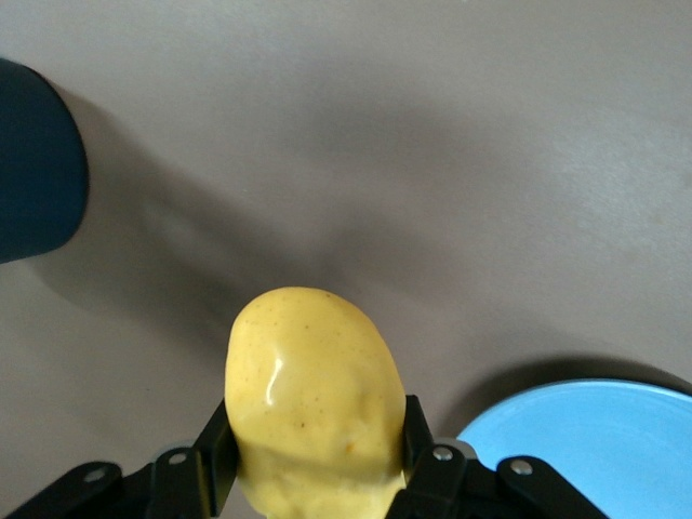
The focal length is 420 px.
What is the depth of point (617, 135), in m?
0.21
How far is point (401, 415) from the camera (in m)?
0.14
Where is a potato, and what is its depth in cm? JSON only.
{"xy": [316, 397], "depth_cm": 12.4}
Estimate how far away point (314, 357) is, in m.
0.13
